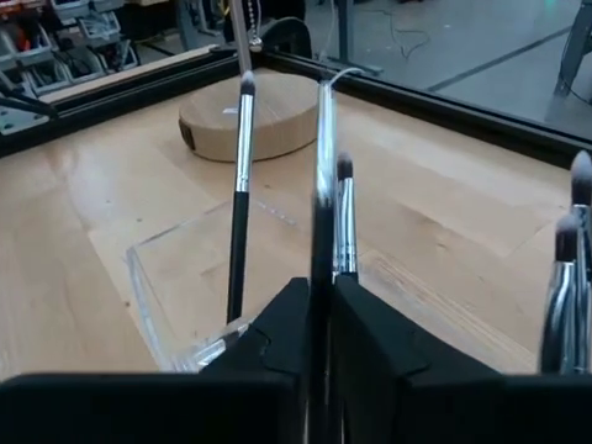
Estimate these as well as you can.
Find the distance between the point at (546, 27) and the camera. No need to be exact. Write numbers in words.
three thousand two hundred one millimetres

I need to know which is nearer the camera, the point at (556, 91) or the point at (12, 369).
the point at (12, 369)

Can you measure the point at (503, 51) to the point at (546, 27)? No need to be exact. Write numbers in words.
six hundred thirty-one millimetres

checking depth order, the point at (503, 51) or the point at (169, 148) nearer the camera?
the point at (169, 148)

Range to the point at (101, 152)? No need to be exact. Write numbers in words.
three hundred ninety-eight millimetres

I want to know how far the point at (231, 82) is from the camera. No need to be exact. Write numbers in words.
four hundred twenty-seven millimetres

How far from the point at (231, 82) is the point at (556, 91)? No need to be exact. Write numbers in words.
two thousand five hundred two millimetres

